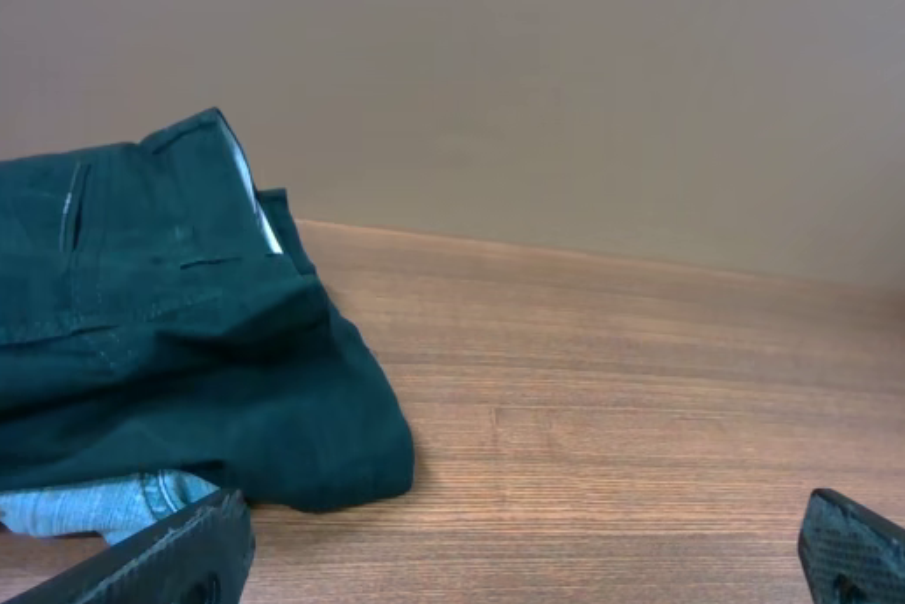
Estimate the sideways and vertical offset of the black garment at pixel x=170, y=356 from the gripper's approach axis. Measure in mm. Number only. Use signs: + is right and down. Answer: (-158, 52)
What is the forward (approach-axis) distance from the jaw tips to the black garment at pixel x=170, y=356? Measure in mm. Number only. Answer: 143
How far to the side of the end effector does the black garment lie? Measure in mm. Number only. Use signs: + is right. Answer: -158
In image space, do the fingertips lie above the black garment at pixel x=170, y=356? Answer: no
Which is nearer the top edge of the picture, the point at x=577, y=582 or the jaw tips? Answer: the jaw tips
